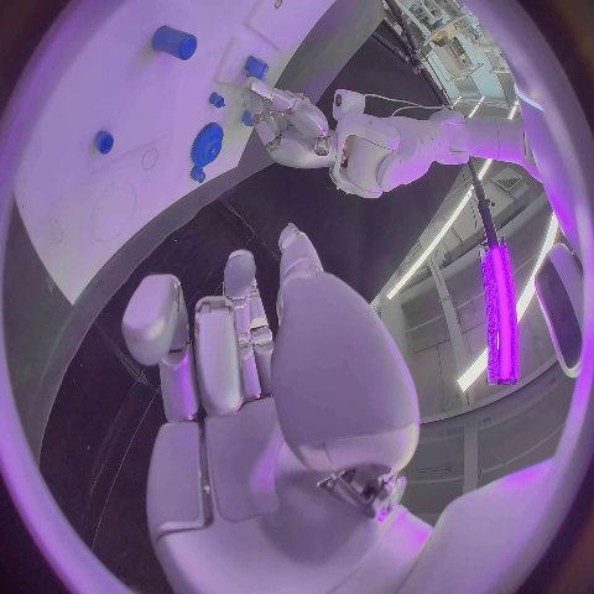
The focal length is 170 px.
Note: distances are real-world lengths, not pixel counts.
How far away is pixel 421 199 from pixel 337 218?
697 millimetres

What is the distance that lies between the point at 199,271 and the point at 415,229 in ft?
4.815

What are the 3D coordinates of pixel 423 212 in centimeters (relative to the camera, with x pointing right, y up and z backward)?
(101.8, 52.2, -98.4)

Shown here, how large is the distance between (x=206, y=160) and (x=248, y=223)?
2.240 ft

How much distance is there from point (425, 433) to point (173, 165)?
2283 millimetres

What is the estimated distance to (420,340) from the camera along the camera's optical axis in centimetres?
230.7

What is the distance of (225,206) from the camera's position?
789mm

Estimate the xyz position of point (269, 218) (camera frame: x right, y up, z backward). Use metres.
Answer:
(-0.131, 0.367, -0.931)

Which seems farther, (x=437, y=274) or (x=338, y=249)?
(x=437, y=274)

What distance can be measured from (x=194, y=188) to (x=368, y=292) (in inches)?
52.48

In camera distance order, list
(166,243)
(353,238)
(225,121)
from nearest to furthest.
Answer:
(225,121) < (166,243) < (353,238)

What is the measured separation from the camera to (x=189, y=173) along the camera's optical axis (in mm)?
212

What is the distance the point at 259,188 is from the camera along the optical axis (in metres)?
0.867

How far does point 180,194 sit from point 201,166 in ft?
0.183

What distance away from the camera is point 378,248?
44.08 inches

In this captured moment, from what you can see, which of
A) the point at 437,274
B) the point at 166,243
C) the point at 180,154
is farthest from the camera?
the point at 437,274

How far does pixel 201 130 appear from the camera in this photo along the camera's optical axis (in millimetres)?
167

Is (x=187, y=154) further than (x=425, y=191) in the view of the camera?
No

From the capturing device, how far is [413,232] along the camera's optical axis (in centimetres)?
105.7

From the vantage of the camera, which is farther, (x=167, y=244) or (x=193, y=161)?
(x=167, y=244)

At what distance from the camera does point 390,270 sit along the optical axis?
1201 mm

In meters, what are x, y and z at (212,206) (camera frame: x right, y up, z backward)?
(-0.404, 0.370, -0.745)

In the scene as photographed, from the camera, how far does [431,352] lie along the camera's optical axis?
2.156 meters
